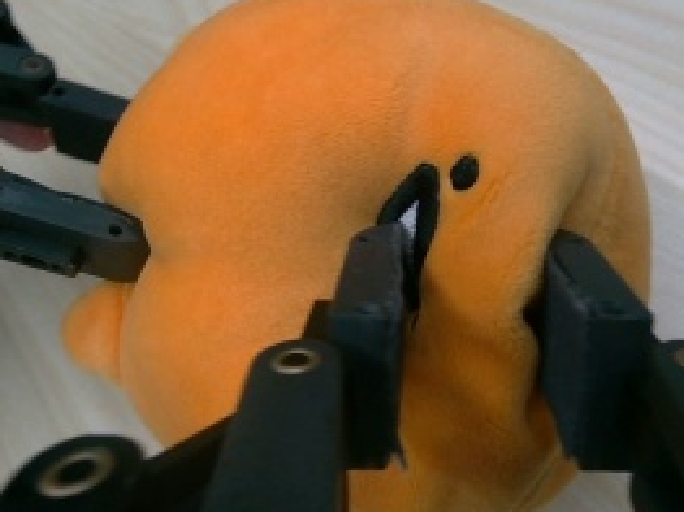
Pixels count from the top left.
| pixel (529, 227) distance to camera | 84 mm |
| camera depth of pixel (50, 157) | 277 mm |
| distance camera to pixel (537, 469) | 89 mm |
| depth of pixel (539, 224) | 84 mm |
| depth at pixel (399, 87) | 93 mm |
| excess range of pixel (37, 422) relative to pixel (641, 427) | 147 mm |
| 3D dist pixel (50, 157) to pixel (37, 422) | 124 mm |
